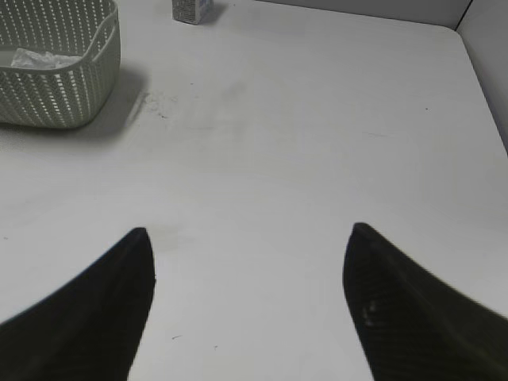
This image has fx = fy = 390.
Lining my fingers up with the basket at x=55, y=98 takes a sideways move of 18.2 cm left.
